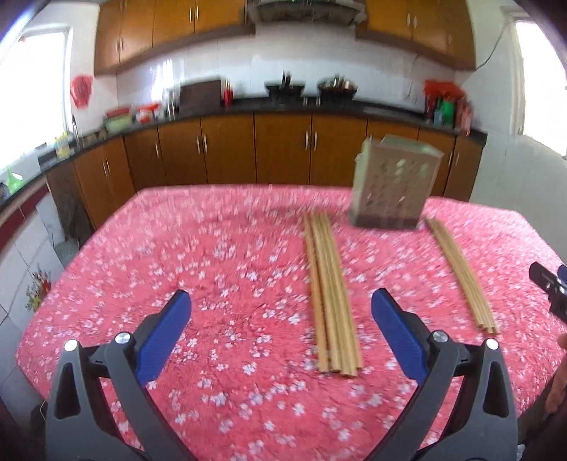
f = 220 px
Give an estimate of the distance between pixel (291, 118) and pixel (253, 354). Give it in m. 1.414 meters.
What depth does the camera see pixel (449, 312) at (m)? 0.194 meters.
Identify the one closer to the camera: pixel (282, 252) or pixel (153, 203). Pixel (282, 252).
